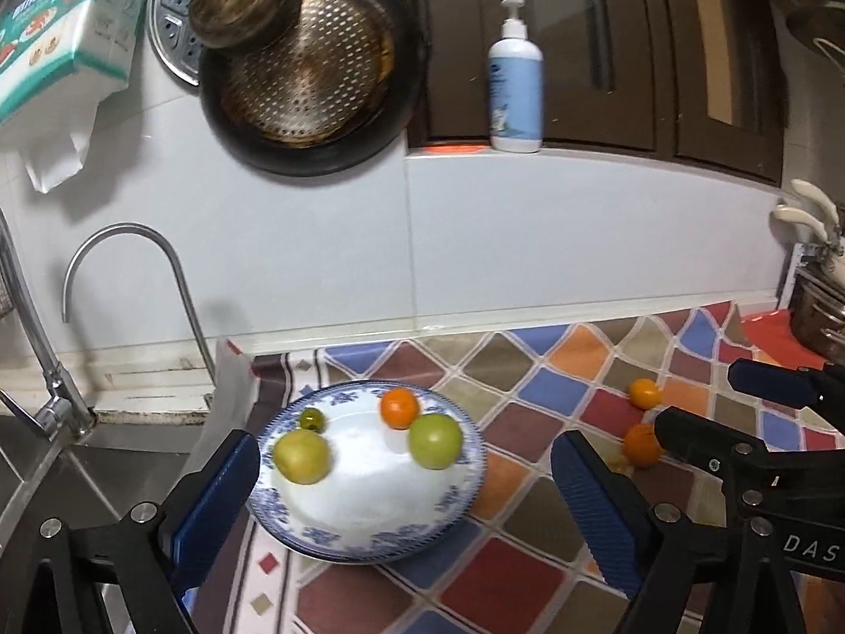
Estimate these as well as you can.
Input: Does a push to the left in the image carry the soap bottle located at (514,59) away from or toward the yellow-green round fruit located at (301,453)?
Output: toward
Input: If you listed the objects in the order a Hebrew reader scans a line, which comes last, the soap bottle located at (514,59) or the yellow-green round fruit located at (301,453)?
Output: the yellow-green round fruit
